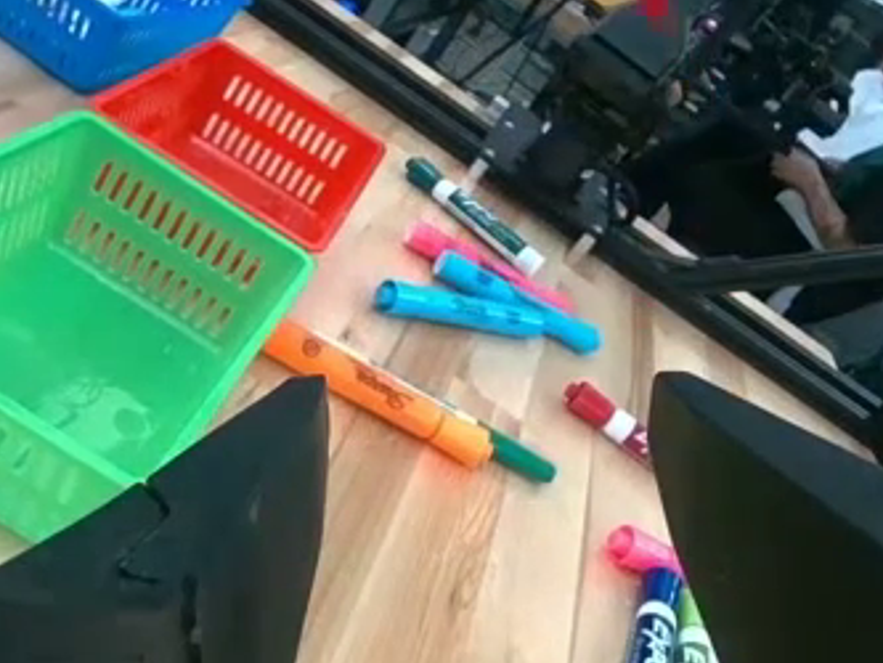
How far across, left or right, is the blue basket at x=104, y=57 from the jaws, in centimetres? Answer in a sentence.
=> For the fingers to line up with the blue basket at x=104, y=57, the hand should shift 17.5 cm left.
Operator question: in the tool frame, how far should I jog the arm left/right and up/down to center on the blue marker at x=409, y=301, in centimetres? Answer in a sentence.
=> The in-plane displacement from the gripper axis to the blue marker at x=409, y=301 amounts to 1.6 cm left and 11.8 cm down.
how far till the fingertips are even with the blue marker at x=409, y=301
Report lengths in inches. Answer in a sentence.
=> The fingertips would come level with the blue marker at x=409, y=301 after a forward move of 13.0 in.
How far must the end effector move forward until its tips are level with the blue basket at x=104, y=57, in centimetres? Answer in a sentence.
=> The approach-axis offset between the TCP and the blue basket at x=104, y=57 is 36.0 cm.
